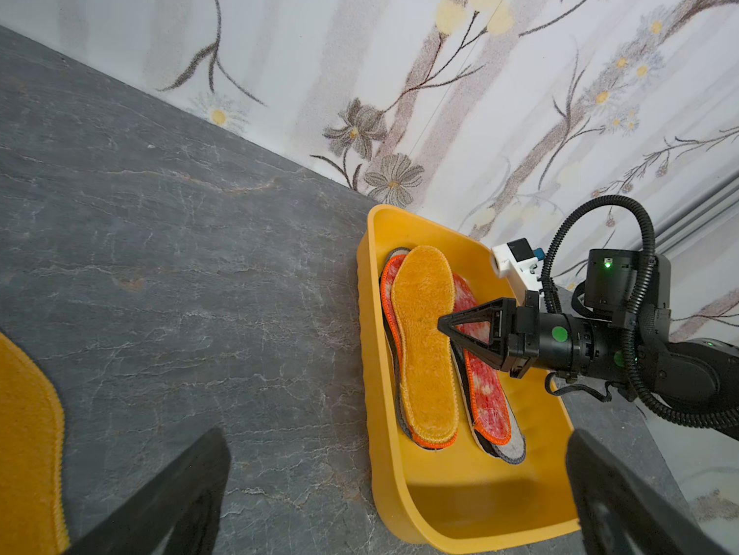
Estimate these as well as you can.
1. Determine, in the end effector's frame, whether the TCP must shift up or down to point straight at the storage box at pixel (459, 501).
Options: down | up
down
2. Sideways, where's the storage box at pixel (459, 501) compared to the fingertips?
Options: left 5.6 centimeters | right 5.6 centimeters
right 5.6 centimeters
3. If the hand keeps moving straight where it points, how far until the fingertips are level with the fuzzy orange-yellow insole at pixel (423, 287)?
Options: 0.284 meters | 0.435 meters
0.284 meters
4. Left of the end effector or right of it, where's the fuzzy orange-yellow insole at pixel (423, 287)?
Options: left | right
right
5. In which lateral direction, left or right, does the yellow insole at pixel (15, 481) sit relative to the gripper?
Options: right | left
left
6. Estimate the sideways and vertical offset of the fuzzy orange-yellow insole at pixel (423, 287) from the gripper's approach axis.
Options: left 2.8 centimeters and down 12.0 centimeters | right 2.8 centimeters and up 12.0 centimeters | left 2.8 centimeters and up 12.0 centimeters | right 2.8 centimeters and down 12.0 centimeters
right 2.8 centimeters and down 12.0 centimeters
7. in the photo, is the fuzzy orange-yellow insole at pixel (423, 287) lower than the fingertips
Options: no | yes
no
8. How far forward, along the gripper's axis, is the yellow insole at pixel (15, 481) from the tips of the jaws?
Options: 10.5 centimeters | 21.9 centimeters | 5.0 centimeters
5.0 centimeters
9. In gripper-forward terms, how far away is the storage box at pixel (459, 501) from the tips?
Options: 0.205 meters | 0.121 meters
0.121 meters
